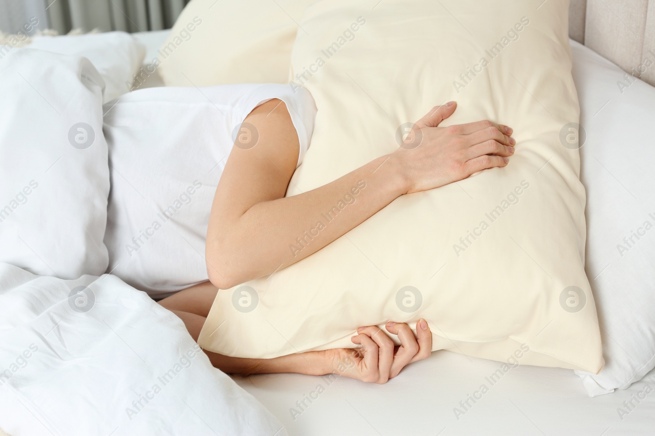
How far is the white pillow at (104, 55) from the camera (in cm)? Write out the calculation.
Endpoints: (36, 37), (119, 95)
Actual span ≈ 27.6 cm
Apparent span = √((119 − 36)² + (95 − 37)²) = 101 px
Focal length ≈ 480 px
Depth = focal length × actual span / apparent span = 480 × 27.6 / 101 = 131.2 cm
